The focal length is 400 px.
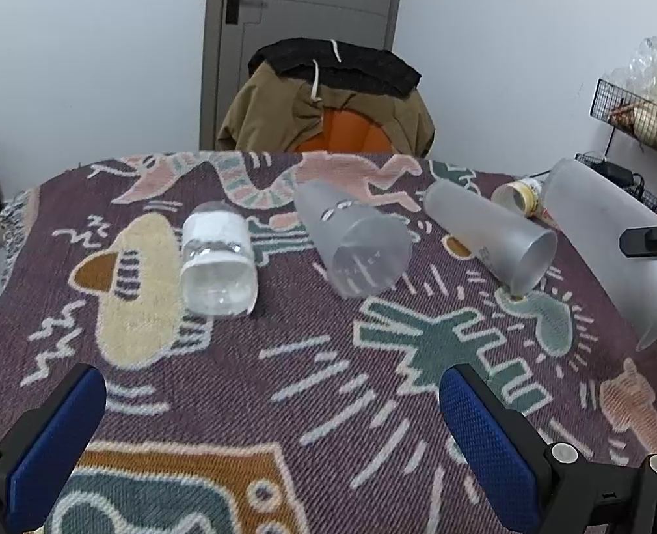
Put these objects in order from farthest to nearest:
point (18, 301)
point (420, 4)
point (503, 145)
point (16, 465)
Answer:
point (420, 4), point (503, 145), point (18, 301), point (16, 465)

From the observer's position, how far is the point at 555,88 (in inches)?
38.01

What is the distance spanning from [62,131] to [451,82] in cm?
166.0

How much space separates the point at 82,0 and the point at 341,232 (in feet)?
5.283

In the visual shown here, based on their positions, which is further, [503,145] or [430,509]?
[503,145]

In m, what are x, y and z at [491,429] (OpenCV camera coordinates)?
(0.040, 0.039, 0.086)

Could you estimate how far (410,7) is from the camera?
1.526 metres

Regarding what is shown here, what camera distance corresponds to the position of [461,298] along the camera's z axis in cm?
41.8

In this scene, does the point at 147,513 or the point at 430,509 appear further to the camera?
the point at 430,509

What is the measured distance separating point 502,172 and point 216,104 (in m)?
1.212

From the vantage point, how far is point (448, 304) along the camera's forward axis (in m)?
0.407

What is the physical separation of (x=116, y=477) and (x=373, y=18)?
1.956 m

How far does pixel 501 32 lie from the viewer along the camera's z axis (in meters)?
1.105

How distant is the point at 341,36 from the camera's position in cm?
162.7

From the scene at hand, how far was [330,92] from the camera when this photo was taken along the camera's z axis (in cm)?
109.1

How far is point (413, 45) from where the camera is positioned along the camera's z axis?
1570mm

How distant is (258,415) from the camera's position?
0.263 metres

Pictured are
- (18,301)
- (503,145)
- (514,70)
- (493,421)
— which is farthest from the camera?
(503,145)

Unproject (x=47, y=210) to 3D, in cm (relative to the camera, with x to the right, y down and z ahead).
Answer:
(-35.0, -6.9, 41.0)

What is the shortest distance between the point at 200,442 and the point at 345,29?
1.834 metres

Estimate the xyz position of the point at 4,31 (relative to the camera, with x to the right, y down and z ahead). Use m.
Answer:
(-1.298, -0.978, 1.023)

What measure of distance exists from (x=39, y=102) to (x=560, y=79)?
196.1 cm

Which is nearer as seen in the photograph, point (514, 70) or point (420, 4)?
point (514, 70)
